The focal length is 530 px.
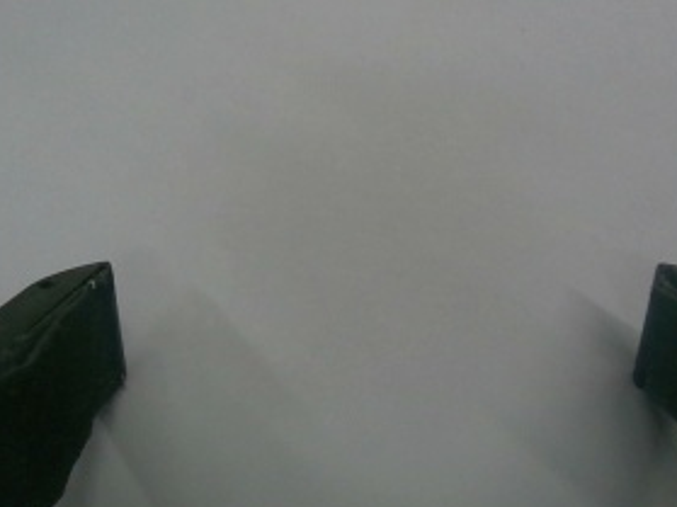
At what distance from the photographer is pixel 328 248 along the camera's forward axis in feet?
0.395

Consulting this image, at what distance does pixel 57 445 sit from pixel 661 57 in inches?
6.42

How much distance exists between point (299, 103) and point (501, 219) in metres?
0.058

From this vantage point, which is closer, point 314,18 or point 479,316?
point 479,316

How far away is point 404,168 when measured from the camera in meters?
0.128

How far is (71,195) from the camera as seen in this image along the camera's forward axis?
0.410ft

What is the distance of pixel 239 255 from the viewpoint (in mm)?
119

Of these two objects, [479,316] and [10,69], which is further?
[10,69]

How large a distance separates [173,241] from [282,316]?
0.102 ft

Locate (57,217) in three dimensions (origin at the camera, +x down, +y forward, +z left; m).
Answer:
(-0.009, 0.123, 0.066)

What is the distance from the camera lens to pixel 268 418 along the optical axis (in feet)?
0.346

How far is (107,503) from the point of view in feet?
0.314

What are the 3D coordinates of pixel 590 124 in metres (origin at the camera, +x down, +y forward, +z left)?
(-0.032, 0.133, -0.064)

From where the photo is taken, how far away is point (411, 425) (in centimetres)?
10.6

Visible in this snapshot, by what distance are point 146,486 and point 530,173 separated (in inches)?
4.26

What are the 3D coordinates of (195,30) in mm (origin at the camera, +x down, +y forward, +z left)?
(-62, 145, 40)

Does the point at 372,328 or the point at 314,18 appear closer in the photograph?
the point at 372,328

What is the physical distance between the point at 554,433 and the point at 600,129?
2.98 inches

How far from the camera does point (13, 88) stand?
13.7 cm

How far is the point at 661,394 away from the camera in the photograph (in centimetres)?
8.1

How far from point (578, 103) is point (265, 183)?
8.3 centimetres
